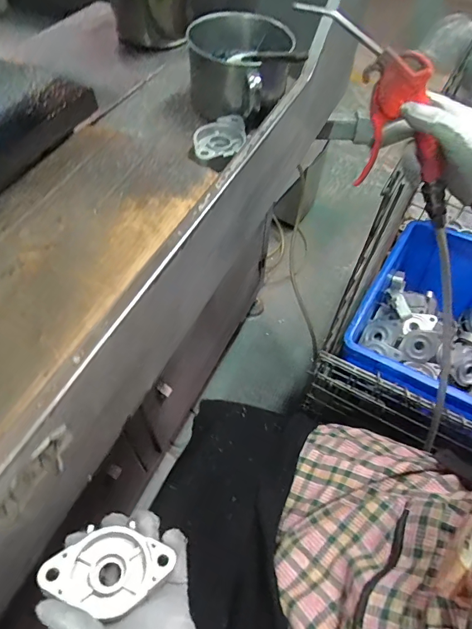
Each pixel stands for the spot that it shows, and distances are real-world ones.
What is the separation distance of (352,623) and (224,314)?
75.3 centimetres

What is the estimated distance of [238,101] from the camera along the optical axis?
20.75 inches

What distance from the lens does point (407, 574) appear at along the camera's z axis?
363mm

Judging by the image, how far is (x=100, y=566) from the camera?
33.6 centimetres

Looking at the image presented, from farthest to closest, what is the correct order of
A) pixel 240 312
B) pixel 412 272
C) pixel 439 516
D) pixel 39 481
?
pixel 240 312 → pixel 412 272 → pixel 439 516 → pixel 39 481

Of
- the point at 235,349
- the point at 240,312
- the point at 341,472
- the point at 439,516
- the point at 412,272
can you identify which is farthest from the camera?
the point at 235,349

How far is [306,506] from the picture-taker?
0.497 m

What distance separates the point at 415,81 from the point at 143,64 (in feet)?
1.460

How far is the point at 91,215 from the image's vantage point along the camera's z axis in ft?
1.376

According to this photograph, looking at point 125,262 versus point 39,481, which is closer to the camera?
point 39,481

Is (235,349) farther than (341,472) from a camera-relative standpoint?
Yes

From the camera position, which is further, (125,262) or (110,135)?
(110,135)

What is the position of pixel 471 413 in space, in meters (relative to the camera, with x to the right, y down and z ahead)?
(0.409, 0.172, 0.702)

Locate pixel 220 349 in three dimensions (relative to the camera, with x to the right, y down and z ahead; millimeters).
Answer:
(-41, 93, 1102)

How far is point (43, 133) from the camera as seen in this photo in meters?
0.477

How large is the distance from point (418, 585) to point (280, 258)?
4.249ft

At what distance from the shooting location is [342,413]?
0.865m

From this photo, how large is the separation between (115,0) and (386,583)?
2.788 feet

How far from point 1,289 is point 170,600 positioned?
0.996ft

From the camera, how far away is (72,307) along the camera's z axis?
0.366m

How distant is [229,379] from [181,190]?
874mm

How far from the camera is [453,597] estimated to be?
0.903 feet

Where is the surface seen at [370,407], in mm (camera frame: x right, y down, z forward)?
(265, 183, 799)
